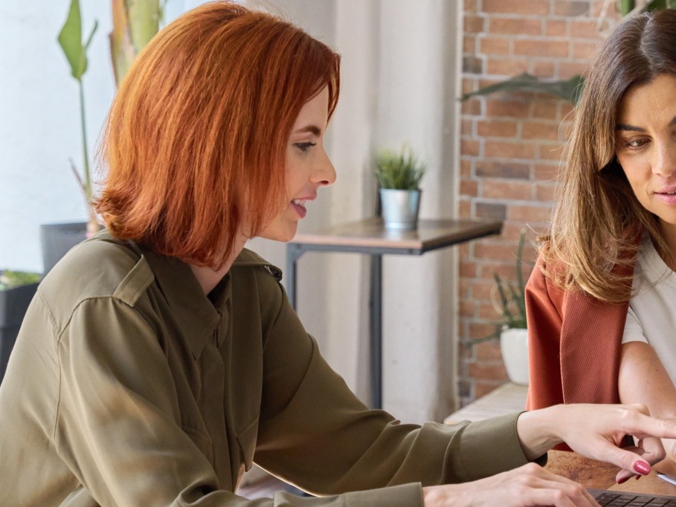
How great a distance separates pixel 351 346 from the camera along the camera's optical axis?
5038 millimetres

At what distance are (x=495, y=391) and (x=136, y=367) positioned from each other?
3.55 m

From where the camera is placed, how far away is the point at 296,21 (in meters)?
4.44

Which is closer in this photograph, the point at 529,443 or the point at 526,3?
the point at 529,443

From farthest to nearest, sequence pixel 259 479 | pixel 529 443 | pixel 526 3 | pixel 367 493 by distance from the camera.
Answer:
1. pixel 526 3
2. pixel 259 479
3. pixel 529 443
4. pixel 367 493

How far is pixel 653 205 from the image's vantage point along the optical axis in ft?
6.74

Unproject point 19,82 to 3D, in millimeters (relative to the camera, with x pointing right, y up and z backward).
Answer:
(-1263, 680, -5527)

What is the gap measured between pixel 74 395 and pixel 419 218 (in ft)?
12.1

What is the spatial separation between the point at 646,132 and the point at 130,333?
0.96m

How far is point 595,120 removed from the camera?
2085 millimetres

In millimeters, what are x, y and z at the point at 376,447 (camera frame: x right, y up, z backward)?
(50, -253, -1754)

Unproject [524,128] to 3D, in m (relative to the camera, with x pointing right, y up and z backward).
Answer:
(0.74, 0.49, -5.29)

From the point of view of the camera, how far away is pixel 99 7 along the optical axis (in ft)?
18.6

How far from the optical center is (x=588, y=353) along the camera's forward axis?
6.87ft

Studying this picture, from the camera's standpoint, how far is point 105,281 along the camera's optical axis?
1455mm

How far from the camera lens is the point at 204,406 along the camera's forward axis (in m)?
1.60

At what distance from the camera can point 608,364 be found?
2069 millimetres

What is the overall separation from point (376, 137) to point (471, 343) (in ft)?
3.02

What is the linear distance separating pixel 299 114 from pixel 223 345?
0.97 feet

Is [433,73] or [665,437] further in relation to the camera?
[433,73]

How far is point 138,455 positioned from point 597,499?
547 mm

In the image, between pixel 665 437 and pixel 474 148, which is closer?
pixel 665 437

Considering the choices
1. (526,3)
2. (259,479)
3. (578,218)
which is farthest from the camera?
(526,3)
